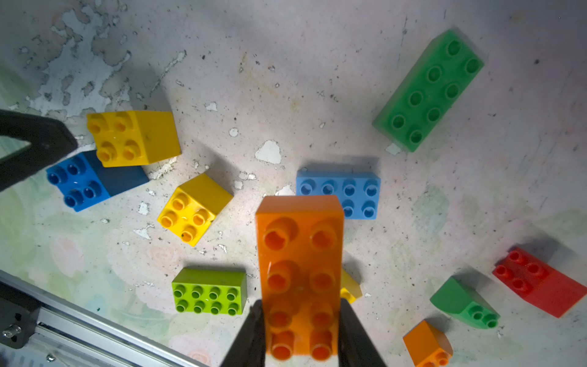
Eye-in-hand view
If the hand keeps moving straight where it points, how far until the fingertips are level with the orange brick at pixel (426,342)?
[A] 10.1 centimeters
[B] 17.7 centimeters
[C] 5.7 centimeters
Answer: [C]
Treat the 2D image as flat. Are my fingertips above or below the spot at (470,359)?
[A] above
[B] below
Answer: [A]
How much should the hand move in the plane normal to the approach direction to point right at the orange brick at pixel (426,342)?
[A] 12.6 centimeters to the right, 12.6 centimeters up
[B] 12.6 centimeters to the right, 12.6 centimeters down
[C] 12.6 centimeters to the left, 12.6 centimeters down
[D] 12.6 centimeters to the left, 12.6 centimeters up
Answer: [B]
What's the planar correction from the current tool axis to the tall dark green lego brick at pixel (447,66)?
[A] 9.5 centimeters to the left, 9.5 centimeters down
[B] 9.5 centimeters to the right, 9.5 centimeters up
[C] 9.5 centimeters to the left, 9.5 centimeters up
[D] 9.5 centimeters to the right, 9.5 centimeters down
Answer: [B]
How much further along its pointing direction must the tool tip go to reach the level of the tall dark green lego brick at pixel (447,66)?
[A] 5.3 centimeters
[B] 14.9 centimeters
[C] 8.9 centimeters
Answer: [C]
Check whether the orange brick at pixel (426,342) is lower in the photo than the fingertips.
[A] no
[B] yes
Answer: [B]
